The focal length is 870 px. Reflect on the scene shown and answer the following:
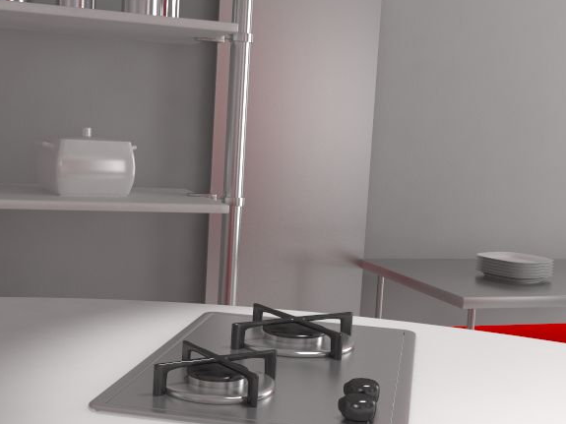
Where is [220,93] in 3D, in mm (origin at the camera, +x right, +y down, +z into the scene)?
(-211, -401, 2974)

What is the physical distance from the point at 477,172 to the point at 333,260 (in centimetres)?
72

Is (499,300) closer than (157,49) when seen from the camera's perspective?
Yes

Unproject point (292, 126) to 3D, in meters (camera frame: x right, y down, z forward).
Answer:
(0.03, -0.30, 3.08)

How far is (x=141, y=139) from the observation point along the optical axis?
297 centimetres

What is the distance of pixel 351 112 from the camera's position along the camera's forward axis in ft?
10.3

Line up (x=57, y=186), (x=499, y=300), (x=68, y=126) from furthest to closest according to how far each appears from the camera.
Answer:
(x=68, y=126), (x=499, y=300), (x=57, y=186)

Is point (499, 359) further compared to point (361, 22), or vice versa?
point (361, 22)

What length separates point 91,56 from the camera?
288 centimetres

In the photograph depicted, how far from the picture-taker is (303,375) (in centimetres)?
96

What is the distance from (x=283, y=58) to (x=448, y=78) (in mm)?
701

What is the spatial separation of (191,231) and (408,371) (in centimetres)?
212

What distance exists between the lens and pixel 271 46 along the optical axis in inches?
119

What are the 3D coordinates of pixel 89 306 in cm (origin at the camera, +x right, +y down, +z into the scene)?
(-28, 14, 126)

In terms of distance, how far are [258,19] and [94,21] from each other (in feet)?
2.52

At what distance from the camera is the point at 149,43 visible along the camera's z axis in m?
2.94

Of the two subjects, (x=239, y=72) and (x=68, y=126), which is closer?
(x=239, y=72)

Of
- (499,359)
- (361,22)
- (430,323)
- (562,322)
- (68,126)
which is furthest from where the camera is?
(562,322)

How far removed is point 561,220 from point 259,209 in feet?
4.41

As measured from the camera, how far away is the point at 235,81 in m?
2.71

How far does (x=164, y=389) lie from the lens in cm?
86

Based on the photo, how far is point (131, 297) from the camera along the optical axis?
3.02m

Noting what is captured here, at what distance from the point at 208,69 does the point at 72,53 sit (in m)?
0.46
